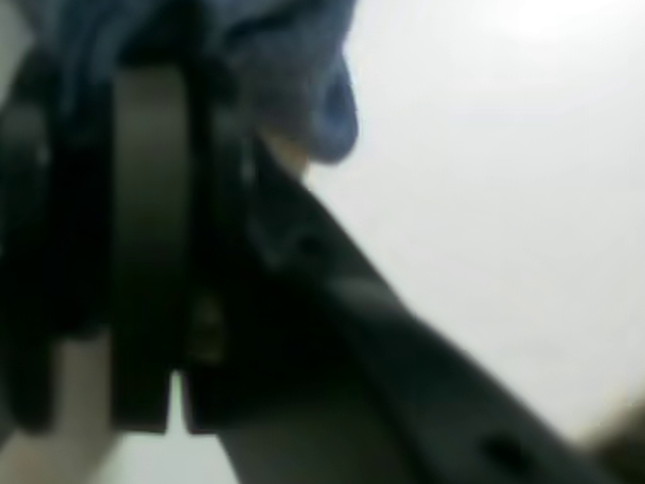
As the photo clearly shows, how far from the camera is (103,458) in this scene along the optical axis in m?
0.120

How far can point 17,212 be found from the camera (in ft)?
0.269

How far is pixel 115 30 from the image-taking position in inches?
3.82

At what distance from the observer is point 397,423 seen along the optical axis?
2.66 inches

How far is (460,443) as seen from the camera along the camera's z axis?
0.067 meters

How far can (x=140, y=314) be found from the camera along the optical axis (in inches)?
3.44
